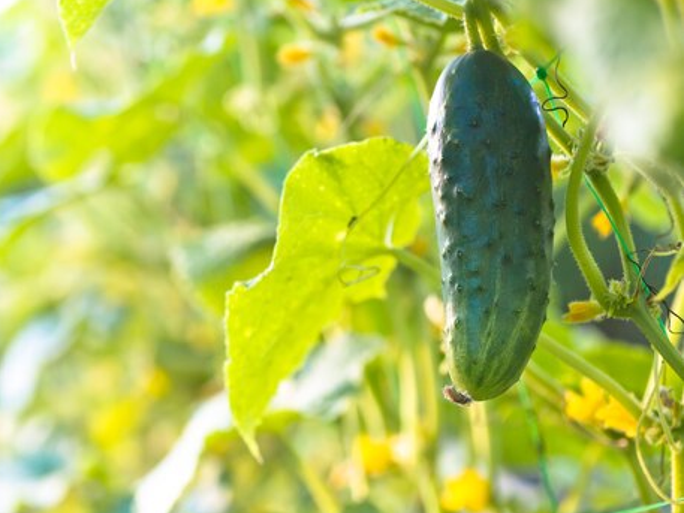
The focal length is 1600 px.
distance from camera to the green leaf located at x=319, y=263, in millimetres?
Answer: Approx. 581 mm.
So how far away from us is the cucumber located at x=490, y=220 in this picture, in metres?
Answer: Approx. 0.473 m.
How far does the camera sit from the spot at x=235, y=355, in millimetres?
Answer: Approx. 574 mm.
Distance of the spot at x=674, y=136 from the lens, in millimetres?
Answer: Approx. 365 mm.
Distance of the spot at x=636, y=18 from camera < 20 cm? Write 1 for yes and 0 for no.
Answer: 0
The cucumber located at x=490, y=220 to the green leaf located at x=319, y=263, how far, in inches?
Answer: Approx. 4.6 in.
